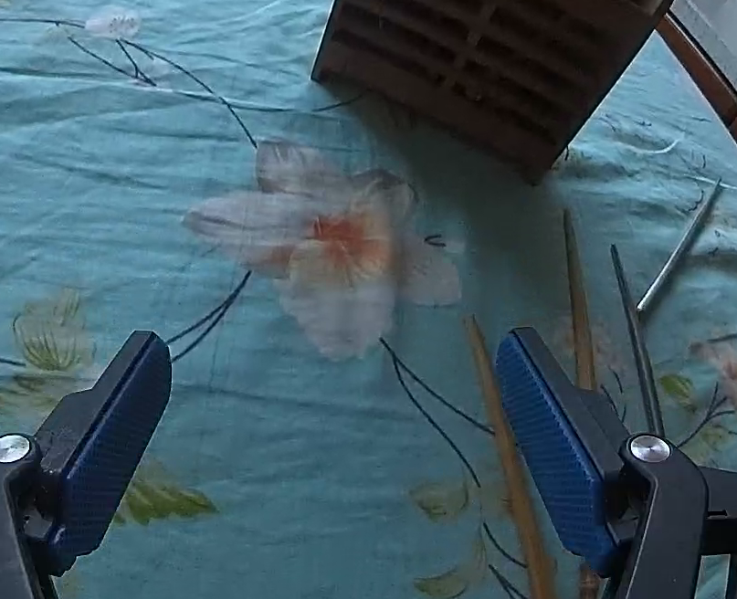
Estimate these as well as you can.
From where this photo was taken, how far away is point (x=150, y=403) (millimetres)? Reply in plain English.
Maybe 105mm.
How far does the camera sit from point (x=608, y=333) (millimetres)? Reply in plain English.
Around 260mm.
Find out if point (x=525, y=417) is farther than 67mm from the camera
Reply YES or NO.
YES.
Given point (x=268, y=174) and point (x=661, y=271), return the one closer to the camera. Reply in plain English.
Point (x=268, y=174), it seems.
Which of point (x=15, y=397) and point (x=502, y=455) is at the greater distance from the camera? Reply in plain English.
Probably point (x=502, y=455).
